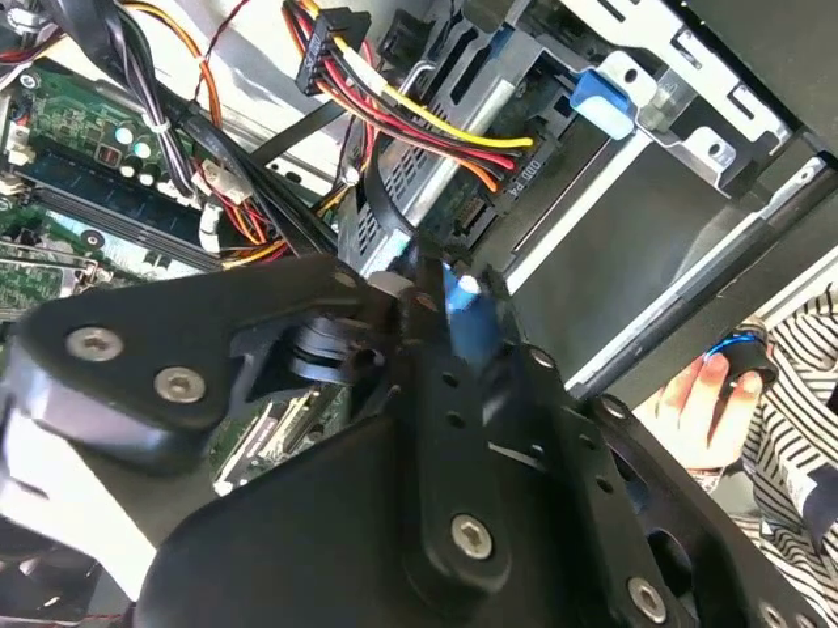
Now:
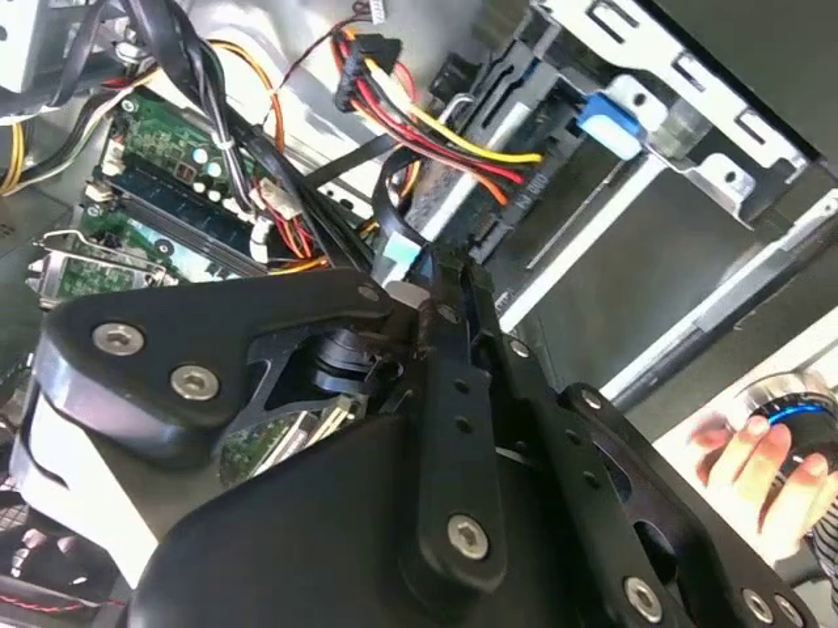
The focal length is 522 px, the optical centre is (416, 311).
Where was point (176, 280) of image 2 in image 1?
[111, 273]
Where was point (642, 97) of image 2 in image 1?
[633, 73]
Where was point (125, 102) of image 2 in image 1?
[23, 77]
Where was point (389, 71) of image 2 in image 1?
[358, 48]
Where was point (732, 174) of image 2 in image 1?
[716, 147]
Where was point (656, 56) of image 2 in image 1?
[656, 35]
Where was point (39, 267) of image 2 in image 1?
out of view
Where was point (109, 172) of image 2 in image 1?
[17, 161]
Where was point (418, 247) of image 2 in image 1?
[408, 239]
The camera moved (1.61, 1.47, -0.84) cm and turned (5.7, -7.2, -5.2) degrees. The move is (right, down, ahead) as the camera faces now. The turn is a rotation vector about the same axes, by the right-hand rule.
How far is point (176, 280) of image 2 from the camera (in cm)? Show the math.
Match in image 1: (111, 273)
Lens distortion: small
Without the rotation = (111, 273) rotated by (-5.7, 7.2, 5.2) degrees = (196, 303)
Parallax in y = 303 − 280 = 23 px
Pixels from centre = 303 − 311 = -8 px
Depth = (focal length × move down − pixels from centre × move ahead) / parallax = (522 × 1.47 − (-8) × (-0.84)) / 23 = (767.34 − 6.72) / 23 = 760.62 / 23 = 33.1 cm
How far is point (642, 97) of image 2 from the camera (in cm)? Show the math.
Match in image 1: (633, 73)
Lens distortion: small
Without the rotation = (633, 73) rotated by (-5.7, 7.2, 5.2) degrees = (724, 144)
Parallax in x = 724 − 642 = 82 px
Pixels from centre = 724 − 416 = 308 px
Depth = (focal length × move right − pixels from centre × move ahead) / parallax = (522 × 1.61 − 308 × (-0.84)) / 82 = (840.42 − (-258.72)) / 82 = 1099.14 / 82 = 13.4 cm
